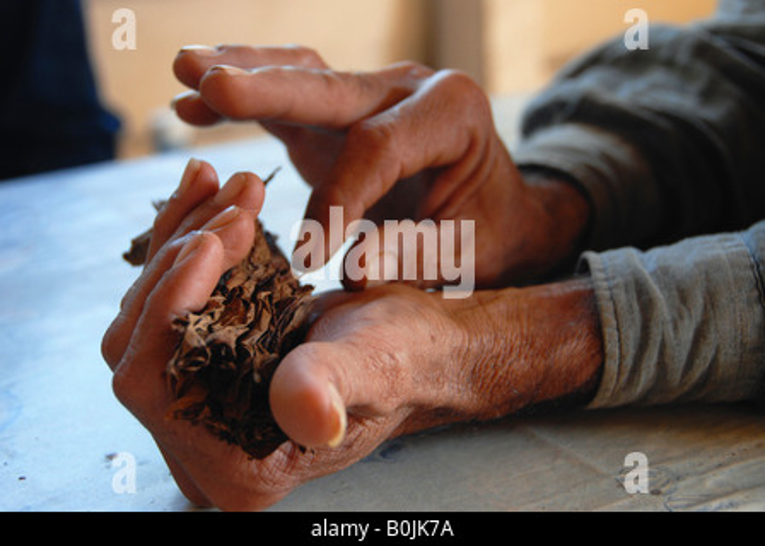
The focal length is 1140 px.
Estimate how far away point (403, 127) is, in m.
0.55
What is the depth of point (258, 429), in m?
0.43
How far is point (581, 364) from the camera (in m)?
0.51
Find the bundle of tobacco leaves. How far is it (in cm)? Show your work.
Location: (238, 347)
Opposite edges: (222, 439), (258, 220)
Size in the image = sqrt((258 - 222)^2 + (439 - 220)^2) = 222 px
Actual size: about 8.5 cm
Distance = focal length * actual size / size in the image = 1140 * 8.5 / 222 = 43.6 cm
